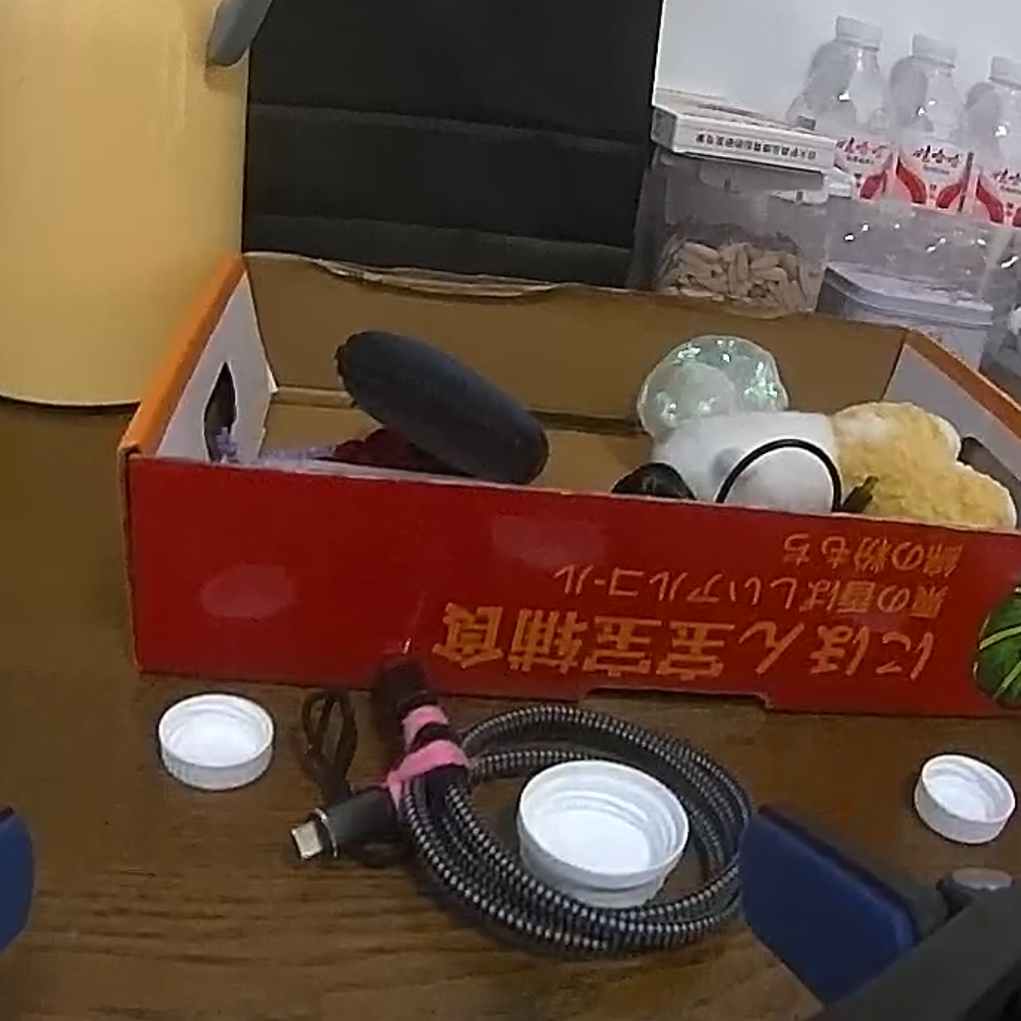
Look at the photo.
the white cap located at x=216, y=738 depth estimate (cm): 28.6
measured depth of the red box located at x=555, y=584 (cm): 30.3
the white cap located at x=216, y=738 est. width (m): 0.030
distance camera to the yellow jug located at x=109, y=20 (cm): 42.3
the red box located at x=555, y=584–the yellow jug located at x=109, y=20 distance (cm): 30.8
